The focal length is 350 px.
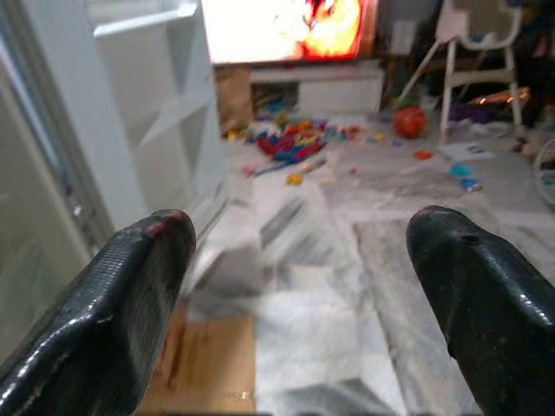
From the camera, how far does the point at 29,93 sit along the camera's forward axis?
52.7 centimetres

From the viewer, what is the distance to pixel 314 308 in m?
1.066

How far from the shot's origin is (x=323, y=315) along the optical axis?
104.5 cm

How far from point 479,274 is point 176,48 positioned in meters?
0.884

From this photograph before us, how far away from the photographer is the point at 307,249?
128.5cm

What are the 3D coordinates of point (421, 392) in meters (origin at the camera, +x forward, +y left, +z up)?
(0.864, -0.346, -0.455)

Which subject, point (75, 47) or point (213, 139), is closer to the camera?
point (75, 47)

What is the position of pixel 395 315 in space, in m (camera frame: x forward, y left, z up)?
(1.040, -0.341, -0.321)

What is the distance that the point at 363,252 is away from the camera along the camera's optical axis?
1.266 meters

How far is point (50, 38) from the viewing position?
0.496 meters

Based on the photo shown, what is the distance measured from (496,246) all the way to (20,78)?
0.636 meters

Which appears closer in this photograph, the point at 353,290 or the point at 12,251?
the point at 12,251

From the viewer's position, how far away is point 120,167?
2.076 feet

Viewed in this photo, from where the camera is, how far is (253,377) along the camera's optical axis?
89.6 cm

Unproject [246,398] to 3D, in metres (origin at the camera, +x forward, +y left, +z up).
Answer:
(0.855, 0.083, -0.465)

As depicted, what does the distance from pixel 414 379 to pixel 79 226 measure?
0.848 meters

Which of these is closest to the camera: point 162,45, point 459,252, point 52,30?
point 459,252

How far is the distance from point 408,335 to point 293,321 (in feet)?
1.073

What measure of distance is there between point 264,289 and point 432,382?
20.91 inches

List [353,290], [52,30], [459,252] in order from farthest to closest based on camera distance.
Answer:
[353,290] → [52,30] → [459,252]

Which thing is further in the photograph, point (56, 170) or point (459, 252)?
point (56, 170)

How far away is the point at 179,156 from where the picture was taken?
0.924m

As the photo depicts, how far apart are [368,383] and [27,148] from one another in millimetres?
878
